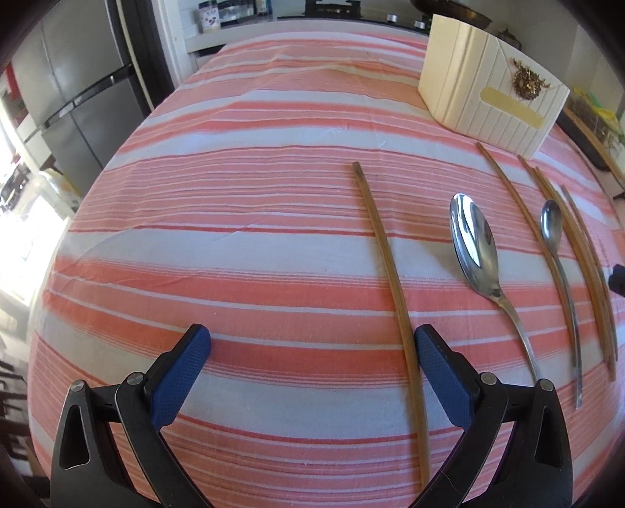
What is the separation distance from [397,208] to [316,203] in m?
0.052

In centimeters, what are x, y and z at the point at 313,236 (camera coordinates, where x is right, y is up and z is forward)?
(0.1, 1.2, 13.4)

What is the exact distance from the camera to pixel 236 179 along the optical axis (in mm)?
157

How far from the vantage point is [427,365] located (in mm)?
90

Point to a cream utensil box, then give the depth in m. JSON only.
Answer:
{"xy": [484, 102], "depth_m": 0.154}

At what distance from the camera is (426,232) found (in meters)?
0.136

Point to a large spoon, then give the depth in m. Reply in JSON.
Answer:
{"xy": [475, 245], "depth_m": 0.110}

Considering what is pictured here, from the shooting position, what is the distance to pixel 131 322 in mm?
108

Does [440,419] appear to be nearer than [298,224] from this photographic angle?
Yes

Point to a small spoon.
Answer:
[554, 235]

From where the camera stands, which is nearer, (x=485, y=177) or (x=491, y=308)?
(x=491, y=308)

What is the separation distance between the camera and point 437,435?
0.265ft

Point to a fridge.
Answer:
(78, 97)

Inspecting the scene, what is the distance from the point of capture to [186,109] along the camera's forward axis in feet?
0.733

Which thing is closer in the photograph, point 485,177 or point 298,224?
point 298,224

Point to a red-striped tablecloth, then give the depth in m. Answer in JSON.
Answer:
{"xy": [234, 219], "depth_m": 0.140}

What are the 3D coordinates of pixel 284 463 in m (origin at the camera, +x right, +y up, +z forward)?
(-0.011, -0.091, 0.078)

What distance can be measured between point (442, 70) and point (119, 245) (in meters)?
0.334

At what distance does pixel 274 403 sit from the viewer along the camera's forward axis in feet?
0.305

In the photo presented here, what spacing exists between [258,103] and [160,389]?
9.95 inches

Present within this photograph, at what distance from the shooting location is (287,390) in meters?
0.096

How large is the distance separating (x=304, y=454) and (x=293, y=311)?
7.0 cm
